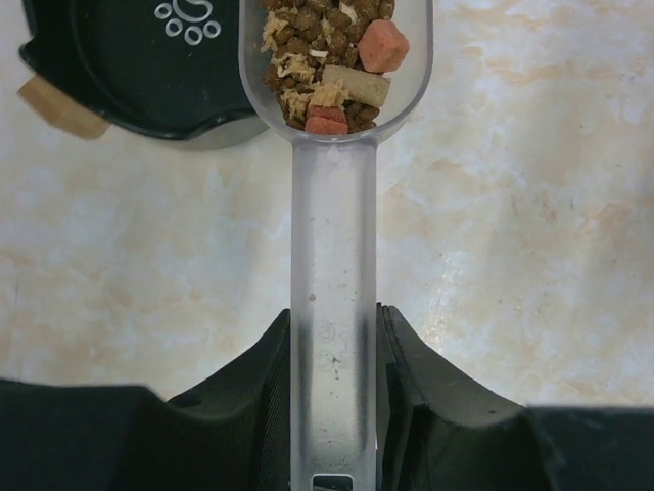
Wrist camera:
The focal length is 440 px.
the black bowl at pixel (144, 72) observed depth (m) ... 0.22
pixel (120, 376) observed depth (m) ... 0.26
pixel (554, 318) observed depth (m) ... 0.28
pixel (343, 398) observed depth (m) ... 0.12
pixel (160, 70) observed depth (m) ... 0.22
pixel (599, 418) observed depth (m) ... 0.03
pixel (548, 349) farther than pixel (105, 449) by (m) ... 0.25
